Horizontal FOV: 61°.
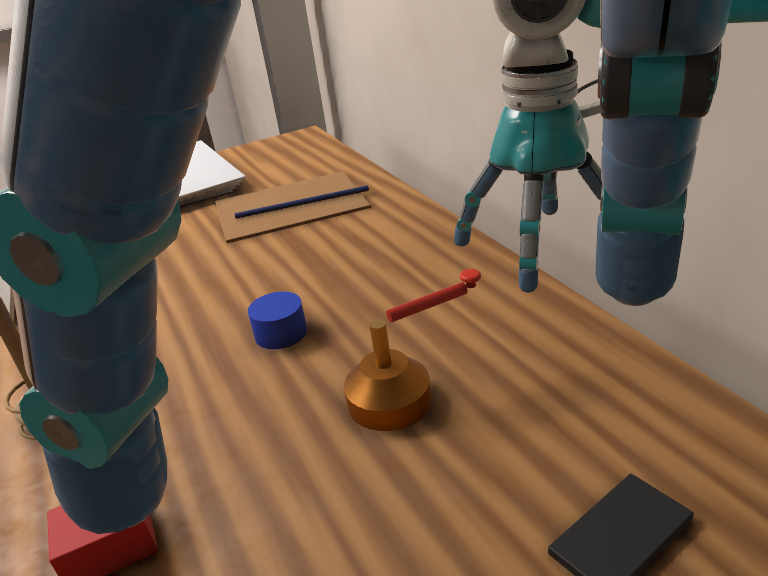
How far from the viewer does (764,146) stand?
85.6cm

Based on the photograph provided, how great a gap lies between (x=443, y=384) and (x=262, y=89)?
2.568 metres

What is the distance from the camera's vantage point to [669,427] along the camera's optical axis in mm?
738

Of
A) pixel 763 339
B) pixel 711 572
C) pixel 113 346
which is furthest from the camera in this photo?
pixel 763 339

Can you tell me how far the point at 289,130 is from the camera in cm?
221.9

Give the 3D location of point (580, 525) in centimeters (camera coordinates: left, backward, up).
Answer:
(-18.9, -62.9, -22.8)

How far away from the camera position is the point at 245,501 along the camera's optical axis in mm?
721

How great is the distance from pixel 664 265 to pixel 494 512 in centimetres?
59.5

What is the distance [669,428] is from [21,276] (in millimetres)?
775

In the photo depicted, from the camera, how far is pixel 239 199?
1.450m

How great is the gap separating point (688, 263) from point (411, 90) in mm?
921

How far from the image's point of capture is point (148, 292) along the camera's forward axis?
0.076 meters

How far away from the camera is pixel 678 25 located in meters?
0.082

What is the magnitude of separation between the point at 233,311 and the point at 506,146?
65.2cm

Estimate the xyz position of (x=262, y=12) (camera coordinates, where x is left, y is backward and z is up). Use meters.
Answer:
(0.375, -2.021, 0.850)

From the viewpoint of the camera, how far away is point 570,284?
1350 millimetres

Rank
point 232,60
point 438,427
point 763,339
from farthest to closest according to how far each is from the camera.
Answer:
point 232,60
point 763,339
point 438,427

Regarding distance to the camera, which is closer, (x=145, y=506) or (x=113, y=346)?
(x=113, y=346)

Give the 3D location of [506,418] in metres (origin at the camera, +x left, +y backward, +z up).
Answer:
(-0.146, -0.781, -0.156)

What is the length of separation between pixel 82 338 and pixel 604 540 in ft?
2.079

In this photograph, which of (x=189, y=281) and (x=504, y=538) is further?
(x=189, y=281)

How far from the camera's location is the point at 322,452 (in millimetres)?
770

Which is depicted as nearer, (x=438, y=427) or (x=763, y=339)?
(x=438, y=427)
